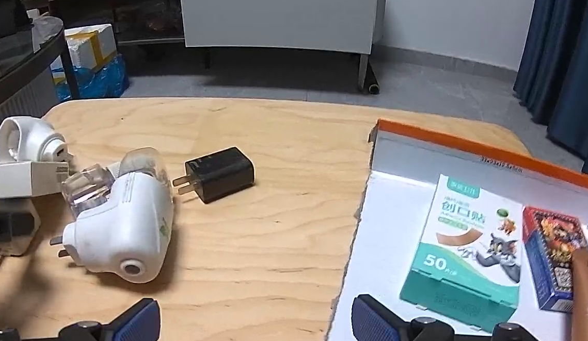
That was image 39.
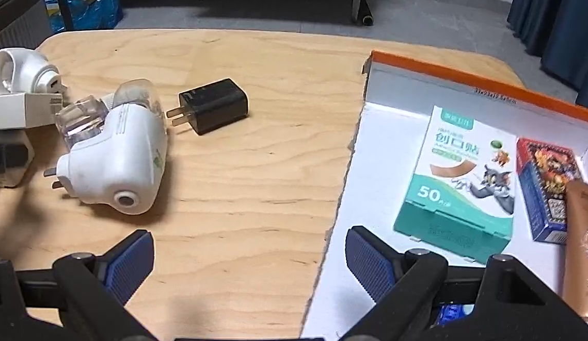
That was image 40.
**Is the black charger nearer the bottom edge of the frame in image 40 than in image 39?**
No.

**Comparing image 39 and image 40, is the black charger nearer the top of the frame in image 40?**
Yes.

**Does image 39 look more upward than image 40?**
Yes.

